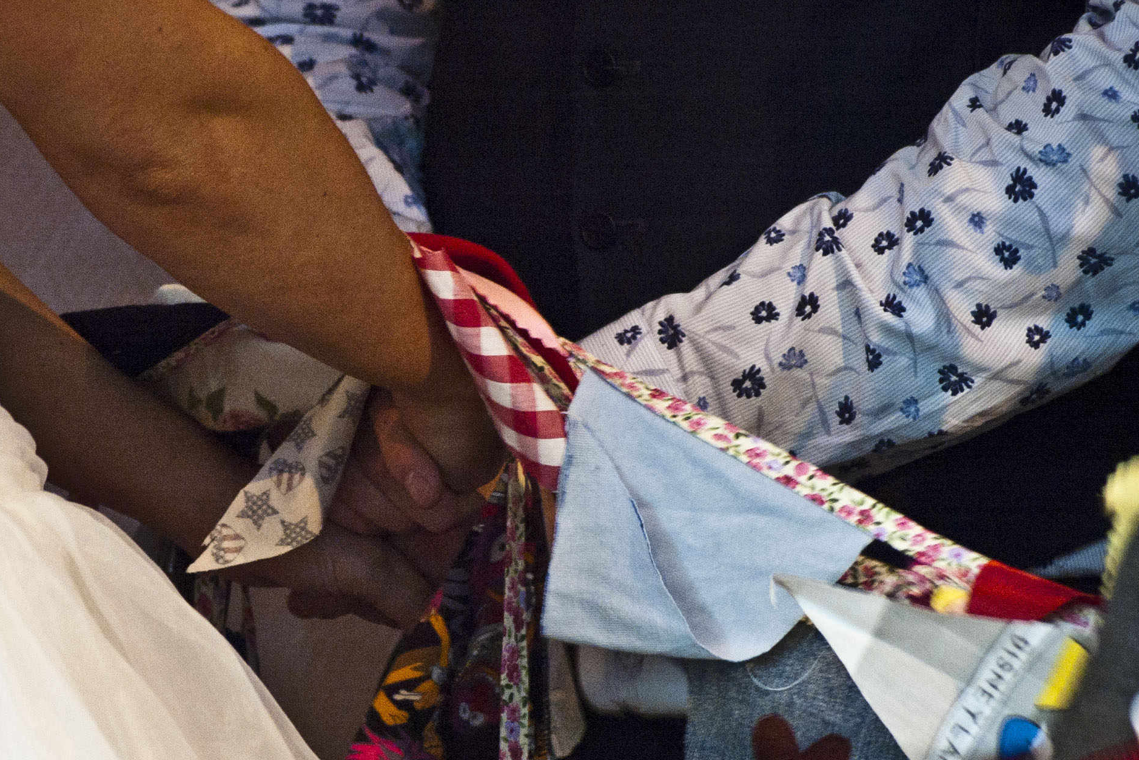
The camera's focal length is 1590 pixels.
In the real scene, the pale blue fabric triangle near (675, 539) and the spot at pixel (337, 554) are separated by 10.8 inches, point to point.
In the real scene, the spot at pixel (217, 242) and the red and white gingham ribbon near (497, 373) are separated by 6.1 inches, point to point.
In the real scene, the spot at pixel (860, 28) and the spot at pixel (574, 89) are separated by 6.7 inches, point to point.
